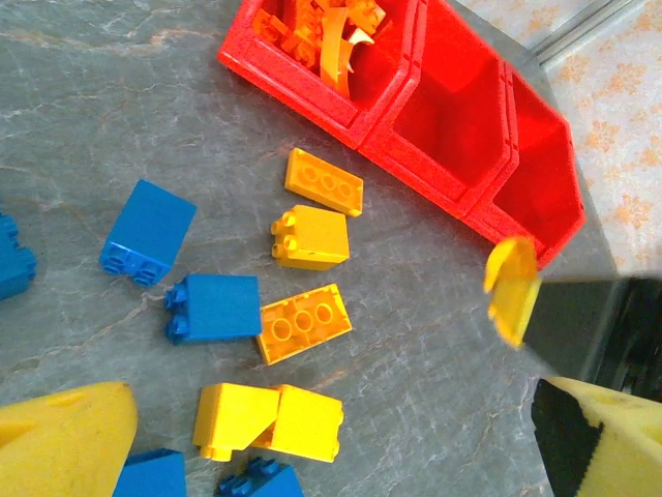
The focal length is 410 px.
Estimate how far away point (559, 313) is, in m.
0.20
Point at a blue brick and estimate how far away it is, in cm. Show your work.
Position in the image: (146, 238)
Edge pixels: (129, 275), (168, 193)
Apparent size = √((168 − 129)² + (275 − 193)²) = 91 px
Real size ≈ 4.7 cm
Distance = focal length × real size / apparent size = 410 × 4.7 / 91 = 21.2 cm
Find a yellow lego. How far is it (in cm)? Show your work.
Position in the image: (311, 235)
Edge pixels: (275, 237), (348, 237)
Apparent size = 348 − 275 = 73 px
Real size ≈ 4.8 cm
Distance = focal length × real size / apparent size = 410 × 4.8 / 73 = 27.0 cm
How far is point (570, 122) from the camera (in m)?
0.73
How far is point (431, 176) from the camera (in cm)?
34.2
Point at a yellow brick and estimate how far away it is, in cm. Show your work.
Position in the image: (302, 321)
Edge pixels: (291, 297), (310, 348)
Apparent size = √((310 − 291)² + (348 − 297)²) = 54 px
Real size ≈ 3.2 cm
Distance = focal length × real size / apparent size = 410 × 3.2 / 54 = 24.3 cm
